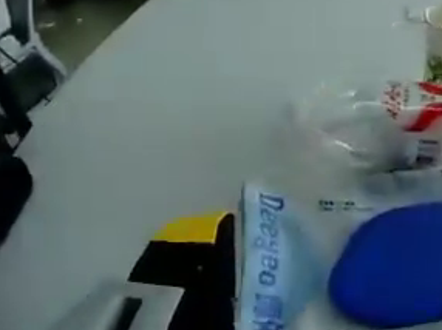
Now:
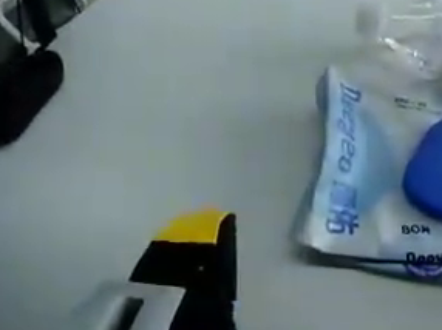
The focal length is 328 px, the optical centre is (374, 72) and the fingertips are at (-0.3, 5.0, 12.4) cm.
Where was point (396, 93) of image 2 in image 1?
[321, 195]
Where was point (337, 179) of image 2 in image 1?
[260, 293]
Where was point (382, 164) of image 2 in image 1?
[306, 273]
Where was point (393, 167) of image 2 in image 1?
[318, 275]
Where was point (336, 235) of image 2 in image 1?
out of view
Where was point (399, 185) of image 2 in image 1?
[324, 293]
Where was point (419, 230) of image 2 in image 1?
out of view
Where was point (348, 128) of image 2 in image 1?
[268, 243]
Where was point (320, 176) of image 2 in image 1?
[242, 292]
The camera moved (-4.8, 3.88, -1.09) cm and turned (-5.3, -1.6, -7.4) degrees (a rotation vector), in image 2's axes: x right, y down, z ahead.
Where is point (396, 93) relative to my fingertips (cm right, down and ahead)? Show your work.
Same point in image 1: (321, 195)
Lens distortion: small
Corrected for the turn = (321, 195) rotated by (5.3, 1.6, 7.4) degrees = (319, 154)
Disparity in x = 319 − 396 = -77 px
Pixels from centre = 319 − 374 = -55 px
Depth = (focal length × move right − pixels from centre × move ahead) ÷ disparity = (328 × (-4.8) − (-55) × (-1.09)) ÷ (-77) = (-1574.4 − 59.95) ÷ (-77) = -1634.35 ÷ (-77) = 21.2 cm
Right of the camera = (x − centre x) × depth ÷ focal length = (396 − 374) × 21.2 ÷ 328 = 1.4 cm
Down from the camera = (y − centre y) × depth ÷ focal length = (93 − 72) × 21.2 ÷ 328 = 1.4 cm
Offset = (right, down, depth) − fingertips = (1.4, 1.4, 21.2) − (-0.3, 5.0, 12.4) = (1.7, -3.6, 8.8) cm
If I closed now, would that point be between the fingertips? no
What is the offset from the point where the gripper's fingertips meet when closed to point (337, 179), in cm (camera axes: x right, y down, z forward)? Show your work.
Same point in image 1: (260, 293)
Lens distortion: too large to triangulate
Depth by eye ≈ 15.0 cm
Right of the camera ≈ -1.8 cm
Down from the camera ≈ 5.1 cm
Offset = (right, down, depth) − fingertips = (-1.8, 5.1, 15.0) − (-0.3, 5.0, 12.4) = (-1.5, 0.1, 2.6) cm
If I closed now, would that point be between the fingertips? no
